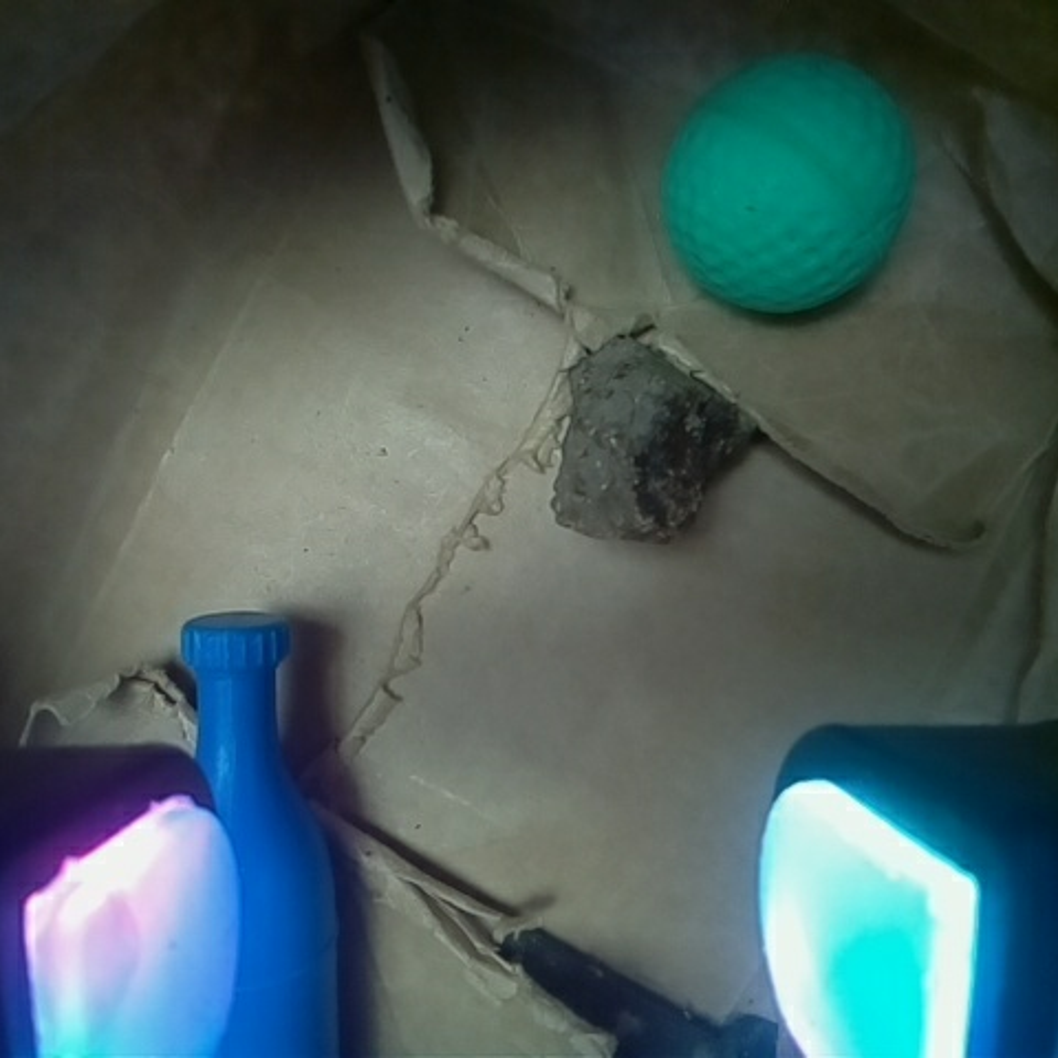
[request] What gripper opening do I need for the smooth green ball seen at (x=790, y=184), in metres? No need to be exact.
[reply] 0.04 m
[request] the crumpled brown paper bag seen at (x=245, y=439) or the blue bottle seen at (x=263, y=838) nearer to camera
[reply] the blue bottle
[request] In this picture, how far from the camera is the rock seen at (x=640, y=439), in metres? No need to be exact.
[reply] 0.11 m
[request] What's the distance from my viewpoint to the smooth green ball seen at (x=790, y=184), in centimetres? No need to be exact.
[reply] 11 cm
